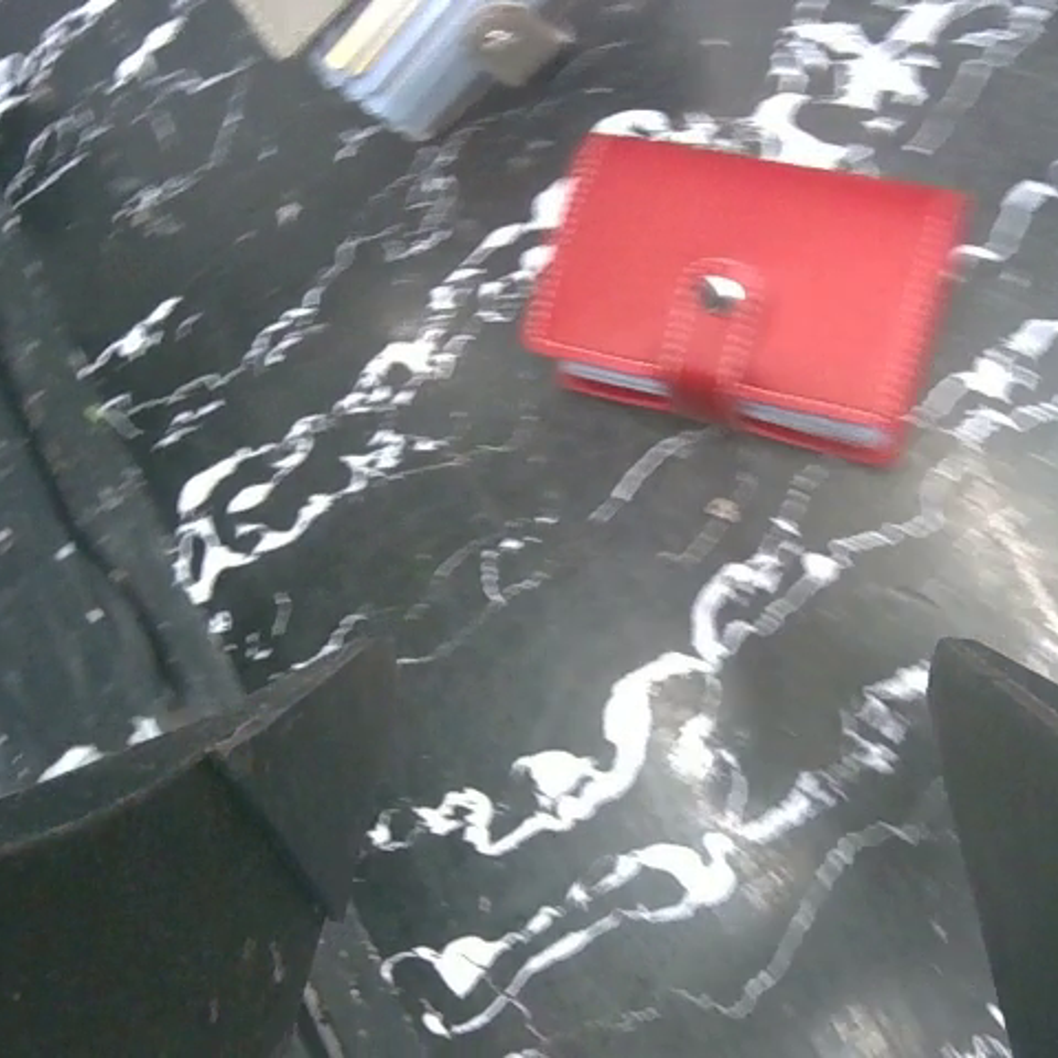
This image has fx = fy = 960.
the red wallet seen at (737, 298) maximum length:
10 centimeters.
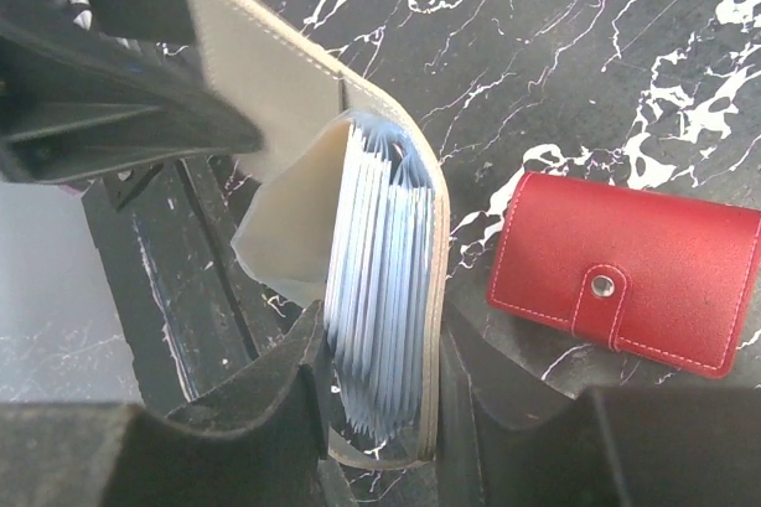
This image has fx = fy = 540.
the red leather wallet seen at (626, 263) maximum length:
10 centimeters.
